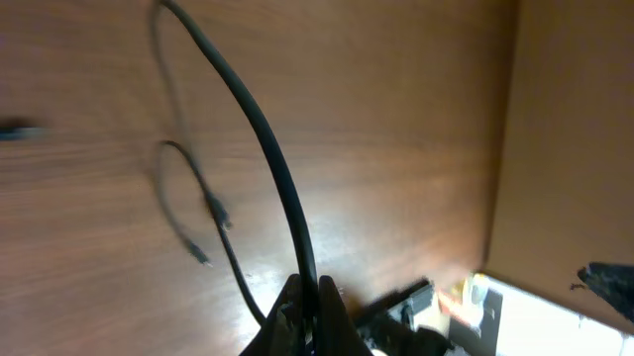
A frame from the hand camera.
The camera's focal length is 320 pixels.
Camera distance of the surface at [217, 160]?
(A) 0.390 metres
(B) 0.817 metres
(A)

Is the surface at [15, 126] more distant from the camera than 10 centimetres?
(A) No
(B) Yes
(B)

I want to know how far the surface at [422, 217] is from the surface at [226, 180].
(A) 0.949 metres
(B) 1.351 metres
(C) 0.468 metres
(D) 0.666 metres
(C)

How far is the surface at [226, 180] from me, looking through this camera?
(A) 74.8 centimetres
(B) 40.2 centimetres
(B)

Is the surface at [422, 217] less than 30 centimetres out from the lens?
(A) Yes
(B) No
(B)

